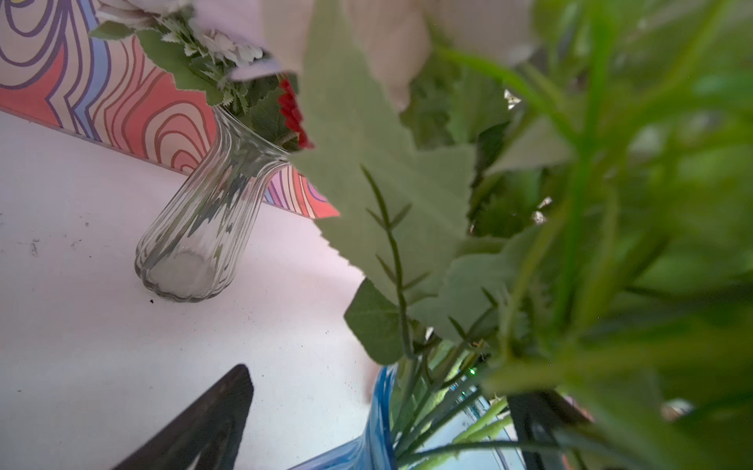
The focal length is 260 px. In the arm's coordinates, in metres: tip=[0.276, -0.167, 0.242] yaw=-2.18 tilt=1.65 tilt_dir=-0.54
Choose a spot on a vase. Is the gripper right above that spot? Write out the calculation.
Vase: pixel (191, 245)
Where the gripper would land: (378, 380)
Offset right in the image ≈ -0.133 m
Offset up in the image ≈ 0.186 m
Image right, in the arm's axes = (cos(yaw), sin(yaw)) = (cos(-2.18), sin(-2.18)) = (-0.572, -0.820)
Image up, in the arm's axes = (-sin(yaw), cos(yaw)) = (0.820, -0.572)
Move = offset right · image right + offset up · image up = -0.133 · (-0.572, -0.820) + 0.186 · (0.820, -0.572) = (0.229, 0.003) m
New position = tip + move = (0.276, -0.167) + (0.229, 0.003) = (0.505, -0.164) m
Distance to move = √(0.229² + 0.003²) = 0.229 m
Lined up (within 0.02 m)? 0.229 ≥ 0.02, so no
